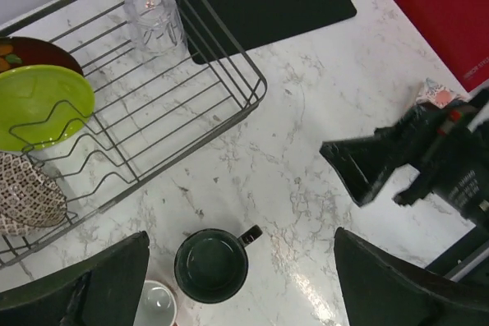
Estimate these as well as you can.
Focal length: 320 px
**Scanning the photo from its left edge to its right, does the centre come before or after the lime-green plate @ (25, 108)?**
after

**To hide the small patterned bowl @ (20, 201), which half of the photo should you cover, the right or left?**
left

